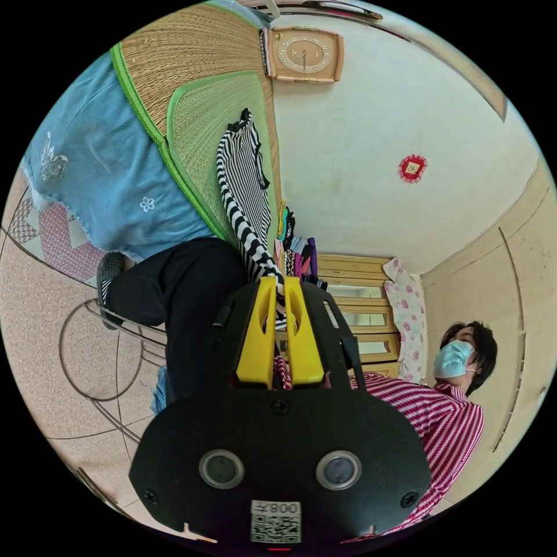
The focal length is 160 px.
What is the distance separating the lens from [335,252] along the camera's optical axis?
215.5cm

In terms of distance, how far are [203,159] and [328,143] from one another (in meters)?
1.047

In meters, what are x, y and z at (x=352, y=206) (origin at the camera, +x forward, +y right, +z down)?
(1.341, 0.654, -0.724)

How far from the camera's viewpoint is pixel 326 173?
3.466 feet

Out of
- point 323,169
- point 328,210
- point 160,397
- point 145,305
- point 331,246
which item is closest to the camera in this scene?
point 160,397

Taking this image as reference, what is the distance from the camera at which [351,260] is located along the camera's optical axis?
6.939 feet

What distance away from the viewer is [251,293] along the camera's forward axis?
10.4 centimetres

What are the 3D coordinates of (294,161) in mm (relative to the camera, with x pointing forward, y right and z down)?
(985, 87, -885)

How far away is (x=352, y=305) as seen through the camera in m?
1.930

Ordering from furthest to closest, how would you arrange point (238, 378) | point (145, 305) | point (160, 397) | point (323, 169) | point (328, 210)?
point (328, 210)
point (323, 169)
point (145, 305)
point (160, 397)
point (238, 378)

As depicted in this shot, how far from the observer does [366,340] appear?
68.73 inches

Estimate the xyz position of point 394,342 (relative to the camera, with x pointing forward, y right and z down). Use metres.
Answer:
(1.643, 1.378, 0.711)

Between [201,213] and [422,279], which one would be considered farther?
[422,279]

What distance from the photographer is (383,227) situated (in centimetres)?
153.5

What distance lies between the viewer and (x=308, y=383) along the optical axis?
6.2cm

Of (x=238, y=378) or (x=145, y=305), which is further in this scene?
(x=145, y=305)

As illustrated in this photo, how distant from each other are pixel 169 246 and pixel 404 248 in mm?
2444

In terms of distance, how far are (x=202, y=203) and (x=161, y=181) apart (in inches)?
3.01

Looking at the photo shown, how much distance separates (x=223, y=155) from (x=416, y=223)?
197.4 centimetres

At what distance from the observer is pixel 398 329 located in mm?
1600

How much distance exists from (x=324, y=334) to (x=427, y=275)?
10.981 feet

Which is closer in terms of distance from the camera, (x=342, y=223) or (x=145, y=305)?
(x=145, y=305)

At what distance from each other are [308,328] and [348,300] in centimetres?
205.9
